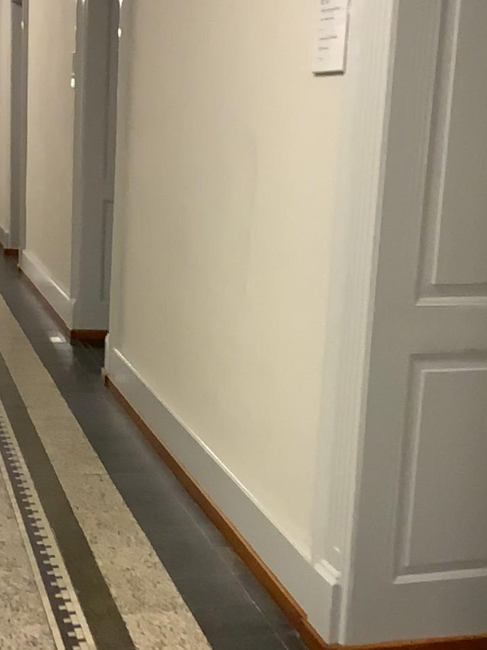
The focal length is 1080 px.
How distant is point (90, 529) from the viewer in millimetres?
3633

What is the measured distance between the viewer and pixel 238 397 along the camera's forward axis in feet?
12.1

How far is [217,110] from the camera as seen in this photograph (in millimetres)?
3919

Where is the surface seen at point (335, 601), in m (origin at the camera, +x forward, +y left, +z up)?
(2.85, -0.24, -0.73)

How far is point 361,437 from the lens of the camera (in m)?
2.72

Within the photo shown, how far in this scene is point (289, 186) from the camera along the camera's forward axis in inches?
127

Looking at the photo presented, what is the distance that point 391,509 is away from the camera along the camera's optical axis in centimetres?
278

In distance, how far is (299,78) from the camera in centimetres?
313

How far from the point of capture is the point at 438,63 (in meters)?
2.59

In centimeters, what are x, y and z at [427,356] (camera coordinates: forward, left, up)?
(273, -46, -8)

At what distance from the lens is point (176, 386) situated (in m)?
4.49
